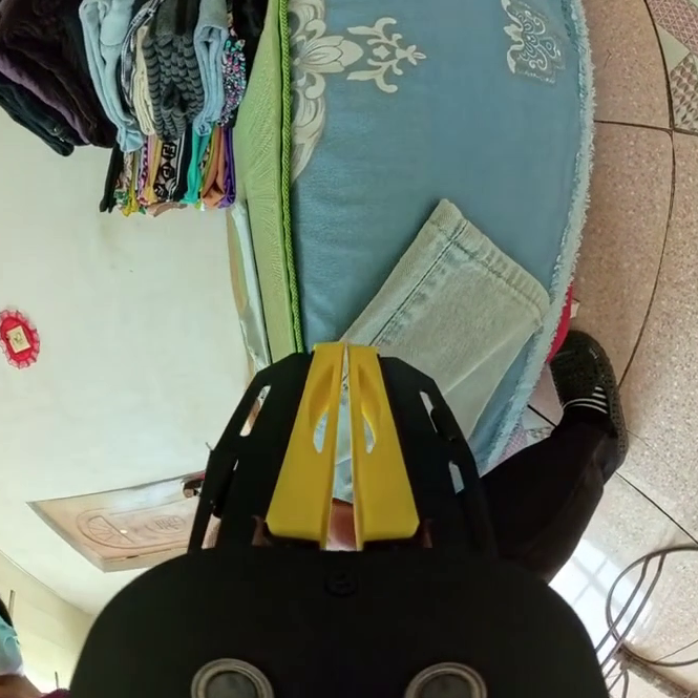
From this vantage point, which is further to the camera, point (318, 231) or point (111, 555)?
point (111, 555)

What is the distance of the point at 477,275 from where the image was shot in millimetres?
231

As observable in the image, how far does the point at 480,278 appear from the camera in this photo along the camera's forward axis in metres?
0.234

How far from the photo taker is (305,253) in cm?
21.4

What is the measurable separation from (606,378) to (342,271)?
566mm

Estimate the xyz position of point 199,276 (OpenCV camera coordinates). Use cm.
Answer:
(-61.8, -30.3, 111.5)

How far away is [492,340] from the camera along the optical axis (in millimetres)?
285

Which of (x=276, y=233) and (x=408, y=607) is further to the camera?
(x=276, y=233)

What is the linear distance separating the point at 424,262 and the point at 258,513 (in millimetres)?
198

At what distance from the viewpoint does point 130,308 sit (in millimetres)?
1034

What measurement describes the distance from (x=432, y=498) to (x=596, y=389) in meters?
0.603

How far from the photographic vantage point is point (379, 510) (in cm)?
6.2

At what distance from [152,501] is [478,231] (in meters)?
2.246

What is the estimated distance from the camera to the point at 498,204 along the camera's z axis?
0.221 meters

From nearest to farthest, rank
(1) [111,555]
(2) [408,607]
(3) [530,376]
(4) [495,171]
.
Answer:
(2) [408,607]
(4) [495,171]
(3) [530,376]
(1) [111,555]

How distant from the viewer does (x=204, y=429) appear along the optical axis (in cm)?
143.3

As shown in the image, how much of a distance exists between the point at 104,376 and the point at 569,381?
1696mm

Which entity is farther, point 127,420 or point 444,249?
point 127,420

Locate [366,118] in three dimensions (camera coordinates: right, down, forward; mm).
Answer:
(12, -153, 161)

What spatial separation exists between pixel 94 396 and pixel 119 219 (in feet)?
2.735

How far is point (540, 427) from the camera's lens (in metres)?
0.656

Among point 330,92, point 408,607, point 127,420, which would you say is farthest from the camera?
point 127,420

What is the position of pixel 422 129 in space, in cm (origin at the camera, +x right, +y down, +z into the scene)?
(5.2, -15.5, 17.2)
